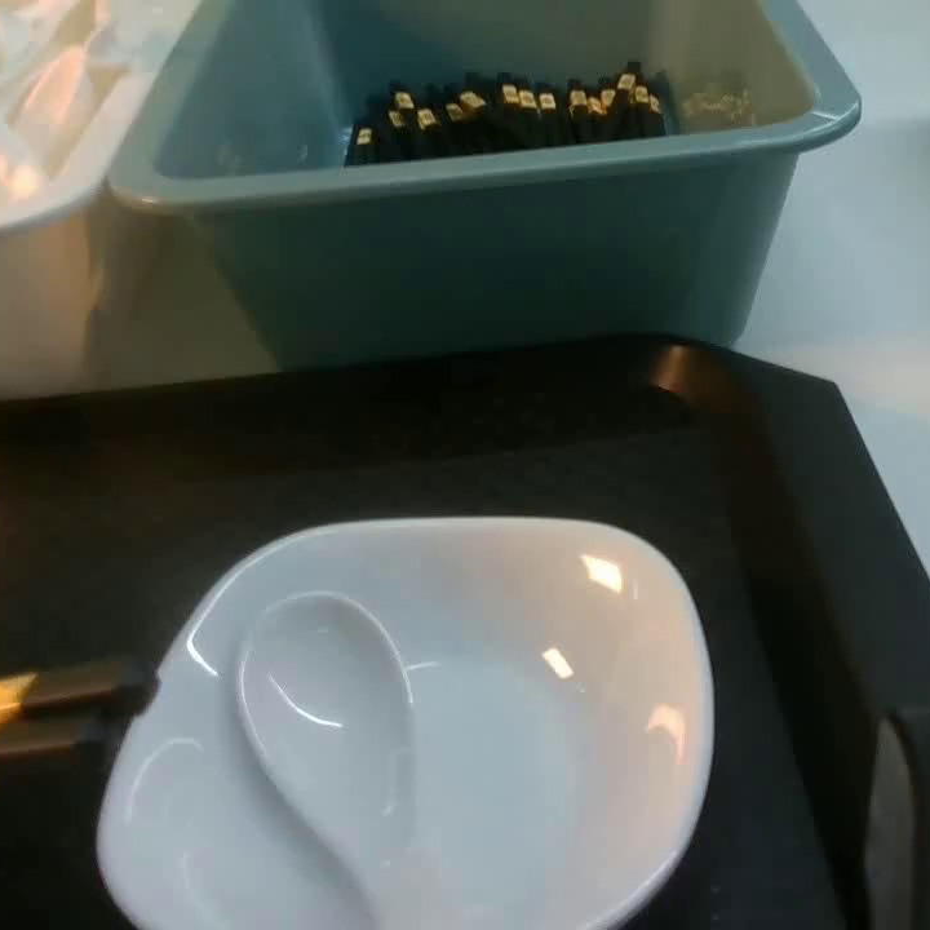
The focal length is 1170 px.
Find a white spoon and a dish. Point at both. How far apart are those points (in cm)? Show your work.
White spoon: pixel (324, 699), depth ≈ 27.5 cm
Dish: pixel (531, 611), depth ≈ 28.8 cm
Gap in the image plane ≈ 5.1 cm
Depth gap = 28.8 - 27.5 = 1.3 cm
Straight-line distance = √(gap in the image plane² + depth gap²) = √(5.1² + 1.3²) = 5.3 cm
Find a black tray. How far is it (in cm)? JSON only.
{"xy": [664, 437], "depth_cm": 37.0}
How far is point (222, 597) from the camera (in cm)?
28.0
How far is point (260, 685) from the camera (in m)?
0.273
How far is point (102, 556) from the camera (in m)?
0.344
